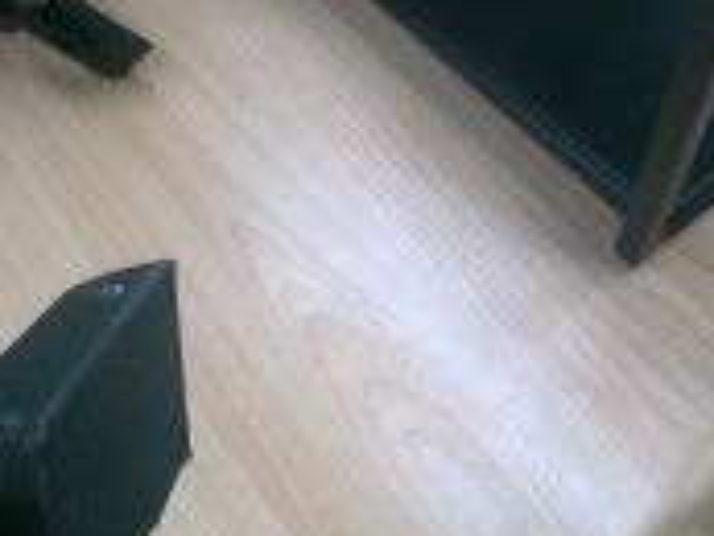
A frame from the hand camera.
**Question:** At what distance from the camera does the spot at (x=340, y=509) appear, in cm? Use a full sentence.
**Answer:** Seen from the camera, the spot at (x=340, y=509) lies at a depth of 26.2 centimeters.

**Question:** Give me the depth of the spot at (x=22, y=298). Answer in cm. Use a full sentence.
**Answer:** The estimated depth of the spot at (x=22, y=298) from the camera is 30.6 centimeters.

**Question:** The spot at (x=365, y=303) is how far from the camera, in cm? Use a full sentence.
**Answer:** The range from the camera to the spot at (x=365, y=303) is 29.6 centimeters.

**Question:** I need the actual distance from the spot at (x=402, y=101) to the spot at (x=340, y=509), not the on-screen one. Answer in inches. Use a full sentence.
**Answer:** The straight-line distance between the spot at (x=402, y=101) and the spot at (x=340, y=509) is 6.2 inches.

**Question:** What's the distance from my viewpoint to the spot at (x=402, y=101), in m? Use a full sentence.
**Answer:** The spot at (x=402, y=101) appears at a camera distance of 0.342 meters.

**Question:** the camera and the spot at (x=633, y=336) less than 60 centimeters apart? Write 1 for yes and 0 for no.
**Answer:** 1

